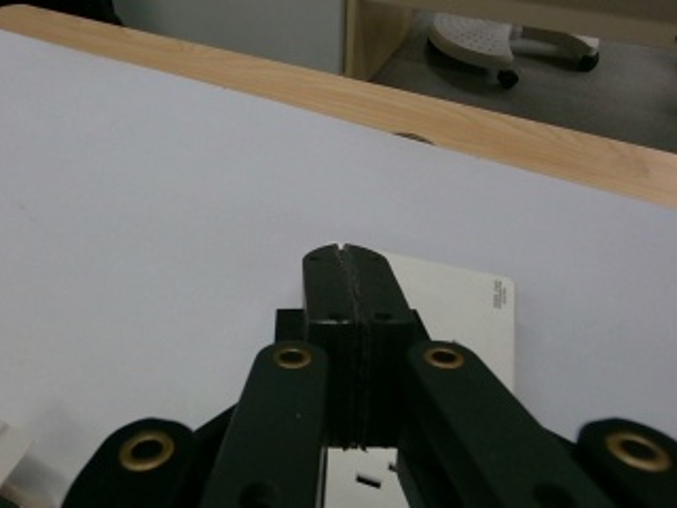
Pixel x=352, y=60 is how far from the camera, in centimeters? 141.4 centimeters
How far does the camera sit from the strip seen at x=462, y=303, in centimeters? 19.2 centimeters
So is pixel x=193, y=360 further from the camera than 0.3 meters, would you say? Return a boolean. False
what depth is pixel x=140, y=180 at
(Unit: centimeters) 27.9 centimeters
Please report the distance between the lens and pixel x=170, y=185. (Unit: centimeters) 27.7 centimeters
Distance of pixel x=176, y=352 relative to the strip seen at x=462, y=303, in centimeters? 12.4 centimeters
